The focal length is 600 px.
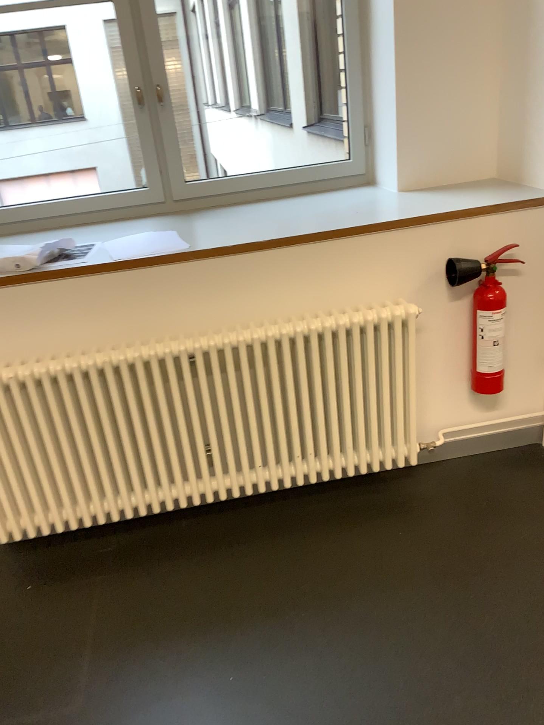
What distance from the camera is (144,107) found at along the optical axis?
2369 millimetres

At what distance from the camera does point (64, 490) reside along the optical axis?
200 centimetres

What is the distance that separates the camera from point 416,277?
2059 millimetres

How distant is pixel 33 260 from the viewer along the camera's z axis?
191 centimetres

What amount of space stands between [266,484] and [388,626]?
0.66m

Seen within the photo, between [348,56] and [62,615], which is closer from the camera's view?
[62,615]

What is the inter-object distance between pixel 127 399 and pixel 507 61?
1805 millimetres

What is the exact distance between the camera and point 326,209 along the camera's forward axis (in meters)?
2.28

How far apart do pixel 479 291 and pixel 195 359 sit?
970 millimetres

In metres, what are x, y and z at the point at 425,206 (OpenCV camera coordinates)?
(0.54, -0.55, 2.11)

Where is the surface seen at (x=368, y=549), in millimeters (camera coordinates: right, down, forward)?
(315, 610, 1968)

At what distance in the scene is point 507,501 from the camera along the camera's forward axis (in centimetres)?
210

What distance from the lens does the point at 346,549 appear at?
198 centimetres

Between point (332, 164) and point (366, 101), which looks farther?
point (332, 164)

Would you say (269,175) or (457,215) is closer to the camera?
(457,215)

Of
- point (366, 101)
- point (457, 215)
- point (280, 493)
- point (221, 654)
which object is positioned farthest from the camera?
point (366, 101)

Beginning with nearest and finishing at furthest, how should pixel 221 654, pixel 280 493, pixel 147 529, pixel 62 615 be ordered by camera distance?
pixel 221 654, pixel 62 615, pixel 147 529, pixel 280 493

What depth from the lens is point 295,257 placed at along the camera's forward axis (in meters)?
1.95

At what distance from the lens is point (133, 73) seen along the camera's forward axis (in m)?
2.31

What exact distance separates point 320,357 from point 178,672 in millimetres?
1001

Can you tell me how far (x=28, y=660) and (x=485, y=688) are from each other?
124 centimetres

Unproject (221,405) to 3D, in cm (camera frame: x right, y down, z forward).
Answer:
(-17, 14, 199)

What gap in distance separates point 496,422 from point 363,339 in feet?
2.49
